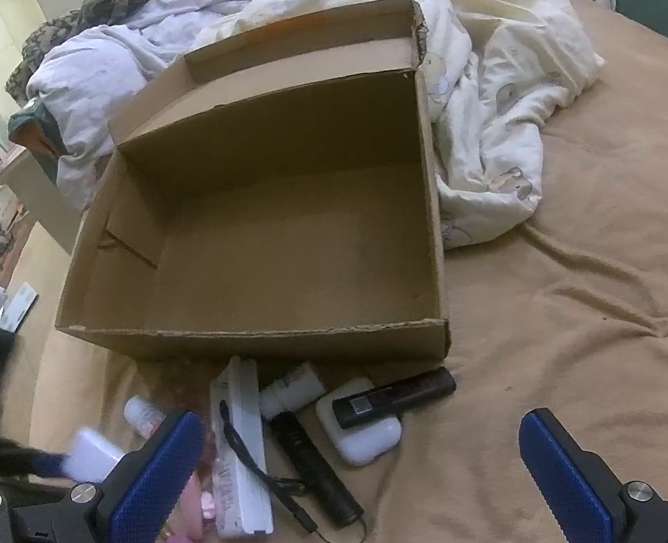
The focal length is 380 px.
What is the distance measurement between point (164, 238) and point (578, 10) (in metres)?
1.123

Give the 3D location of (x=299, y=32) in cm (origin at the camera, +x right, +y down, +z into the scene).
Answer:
(-4.5, -27.7, 37.6)

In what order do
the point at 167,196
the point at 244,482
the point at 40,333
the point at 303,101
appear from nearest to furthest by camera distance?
1. the point at 244,482
2. the point at 303,101
3. the point at 167,196
4. the point at 40,333

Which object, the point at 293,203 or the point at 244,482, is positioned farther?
the point at 293,203

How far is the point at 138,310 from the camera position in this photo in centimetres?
33.1

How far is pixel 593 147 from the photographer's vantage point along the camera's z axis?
32.9 centimetres

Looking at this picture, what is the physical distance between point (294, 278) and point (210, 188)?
0.487 ft

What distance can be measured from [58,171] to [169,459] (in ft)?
2.101

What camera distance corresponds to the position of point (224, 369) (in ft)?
0.908

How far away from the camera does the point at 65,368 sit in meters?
0.333

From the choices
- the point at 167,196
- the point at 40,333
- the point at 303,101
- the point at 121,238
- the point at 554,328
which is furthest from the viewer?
the point at 40,333

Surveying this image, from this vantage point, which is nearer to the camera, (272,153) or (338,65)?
(338,65)

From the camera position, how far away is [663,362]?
18.4 cm

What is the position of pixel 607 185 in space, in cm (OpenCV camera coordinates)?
(26.0, -9.0, 29.1)

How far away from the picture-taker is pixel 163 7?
2.446ft

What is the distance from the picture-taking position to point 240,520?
0.178 m

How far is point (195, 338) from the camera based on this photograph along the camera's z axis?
20.6 centimetres

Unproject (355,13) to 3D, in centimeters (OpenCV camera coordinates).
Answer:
(1.8, -28.8, 35.2)

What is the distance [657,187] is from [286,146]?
367 millimetres

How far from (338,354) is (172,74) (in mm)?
394

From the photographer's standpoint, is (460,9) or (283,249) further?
(460,9)

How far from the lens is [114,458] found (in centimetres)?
20.0

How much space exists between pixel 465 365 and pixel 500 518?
103 mm
